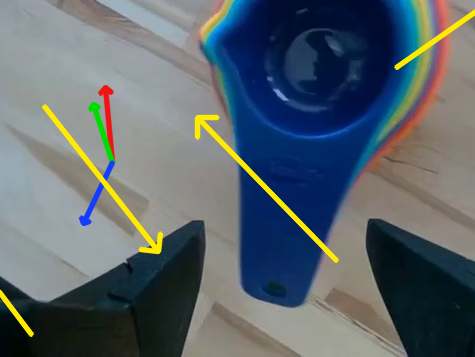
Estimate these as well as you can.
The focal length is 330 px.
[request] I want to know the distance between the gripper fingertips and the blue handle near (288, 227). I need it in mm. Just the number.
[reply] 13
